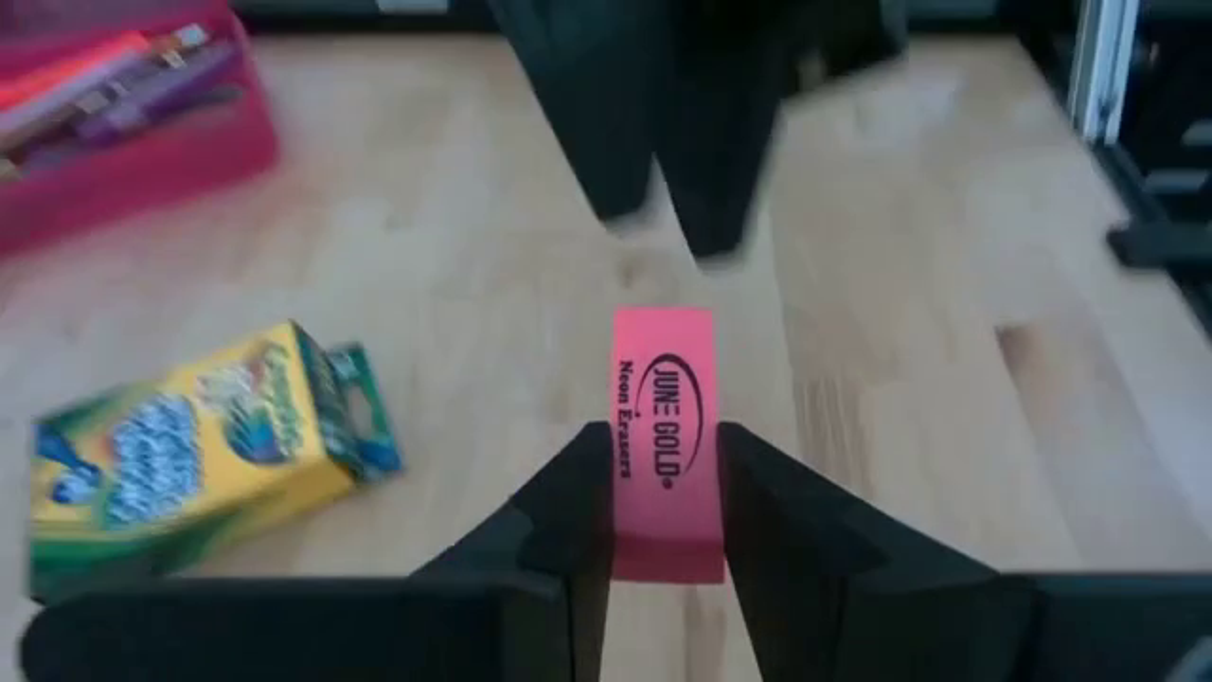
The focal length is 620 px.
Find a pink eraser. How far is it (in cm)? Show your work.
Pixel: (663, 358)
Endpoints: (665, 309), (668, 581)
Span in the image = √((668 − 665)² + (581 − 309)²) = 272 px
Real span ≈ 4.9 cm
Distance = focal length × real span ÷ span in the image = 620 × 4.9 ÷ 272 = 11.2 cm
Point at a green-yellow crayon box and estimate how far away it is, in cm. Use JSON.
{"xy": [216, 448], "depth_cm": 22.1}
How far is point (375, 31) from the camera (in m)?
0.439
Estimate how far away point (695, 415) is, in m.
0.105
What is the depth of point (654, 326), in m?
0.116
